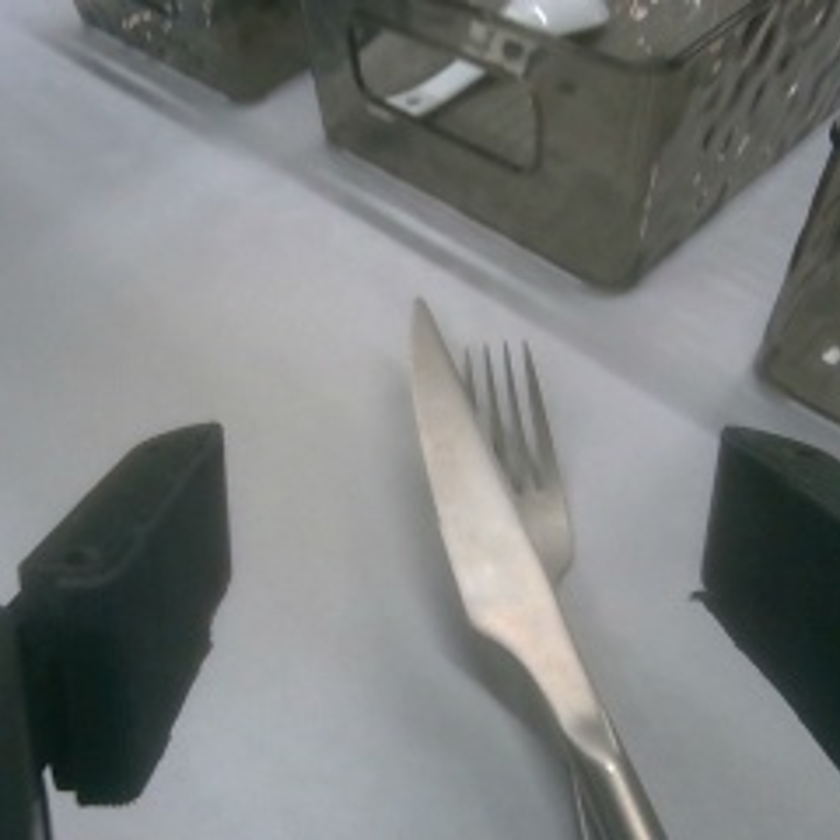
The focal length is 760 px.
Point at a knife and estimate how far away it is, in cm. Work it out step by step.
Location: (516, 617)
Endpoints: (463, 605), (539, 570)
Apparent span = √((539 - 463)² + (605 - 570)²) = 84 px
Real span ≈ 1.9 cm
Depth = focal length × real span / apparent span = 760 × 1.9 / 84 = 17.2 cm
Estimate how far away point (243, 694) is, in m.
0.178
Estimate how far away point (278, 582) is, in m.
0.195
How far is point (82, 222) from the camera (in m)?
0.298
